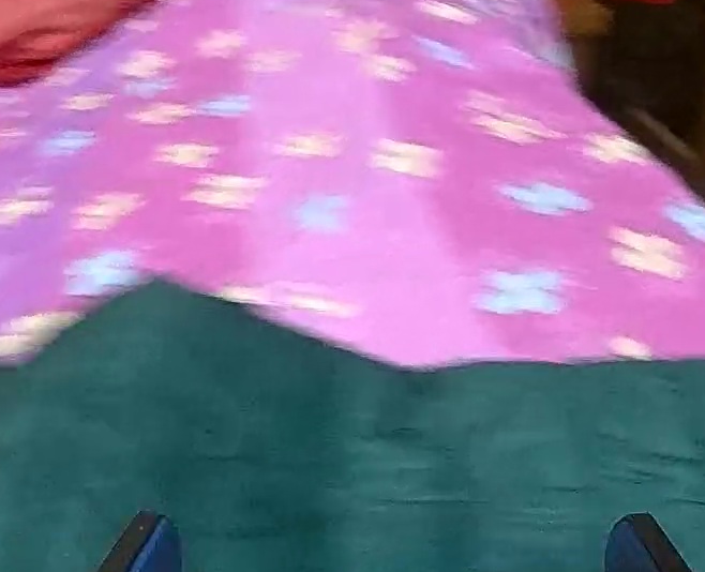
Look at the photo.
### Find the distance between point [388, 354] and the camera. Measure in millimeters. Number only.
310

### Give me the range from the camera to point [120, 140]. Measure in millimeters. Number only.
511

### Measure how far point [431, 77] and point [533, 367] are from each other. Measure in millimeters. Number only.
316

### Quick one: depth of point [548, 136] (millimeters)? Number only.
464

